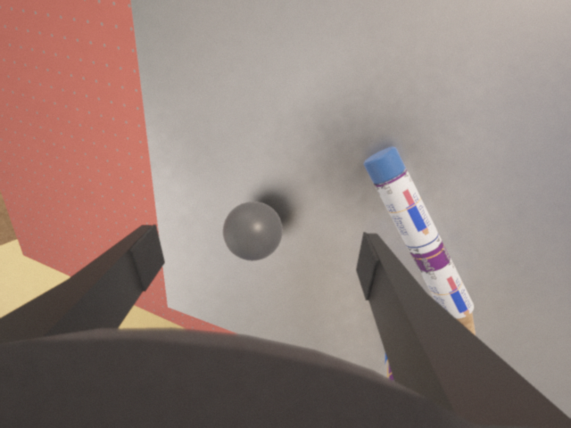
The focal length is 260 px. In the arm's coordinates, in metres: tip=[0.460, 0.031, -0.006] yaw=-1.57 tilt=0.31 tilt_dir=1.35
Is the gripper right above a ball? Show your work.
Ball: at (252, 231)
Where the gripper would land: (311, 184)
Gap right in the image ≈ -0.026 m
Gap up in the image ≈ -0.022 m
Image right, in the arm's axes = (cos(yaw), sin(yaw)) = (cos(-1.57), sin(-1.57)) = (0.001, -1.000)
Image up, in the arm's axes = (-sin(yaw), cos(yaw)) = (1.000, 0.001)
Move = gap right * image right + gap up * image up = -0.026 * (0.001, -1.000) + (-0.022) * (1.000, 0.001) = (-0.022, 0.026) m
Goal = tip + move = (0.460, 0.031) + (-0.022, 0.026) = (0.438, 0.057) m
Distance to move = sqrt((-0.022)^2 + 0.026^2) = 0.034 m
Lined up (within 0.02 m)? 0.034 >= 0.02, so no
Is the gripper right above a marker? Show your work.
Marker: at (419, 234)
Where the gripper would land: (311, 184)
Gap right in the image ≈ 0.066 m
Gap up in the image ≈ -0.014 m
Image right, in the arm's axes = (cos(yaw), sin(yaw)) = (cos(-1.57), sin(-1.57)) = (0.001, -1.000)
Image up, in the arm's axes = (-sin(yaw), cos(yaw)) = (1.000, 0.001)
Move = gap right * image right + gap up * image up = 0.066 * (0.001, -1.000) + (-0.014) * (1.000, 0.001) = (-0.014, -0.066) m
Goal = tip + move = (0.460, 0.031) + (-0.014, -0.066) = (0.446, -0.035) m
Distance to move = sqrt((-0.014)^2 + (-0.066)^2) = 0.067 m
Lined up (within 0.02 m)? 0.067 >= 0.02, so no
